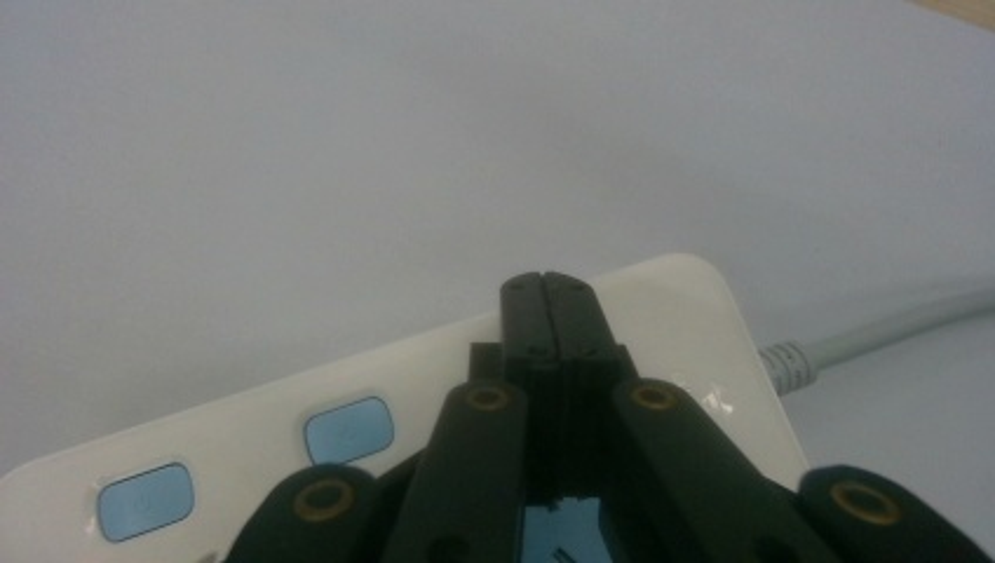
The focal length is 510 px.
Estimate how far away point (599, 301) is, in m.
0.118
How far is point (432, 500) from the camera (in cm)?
5.4
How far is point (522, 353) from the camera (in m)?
0.081
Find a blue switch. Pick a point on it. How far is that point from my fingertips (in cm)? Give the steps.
Where the fingertips would meet: at (537, 311), depth ≈ 11.2 cm
Blue switch: at (144, 503), depth ≈ 10.3 cm
Forward = object depth − fingertip depth = 10.3 − 11.2 = -0.9 cm
Right of the fingertips ≈ -8.1 cm
Down from the fingertips ≈ 3.9 cm
Straight-line distance = √(forward² + right² + down²) = √((-0.9)² + (-8.1)² + 3.9²) = 9.0 cm
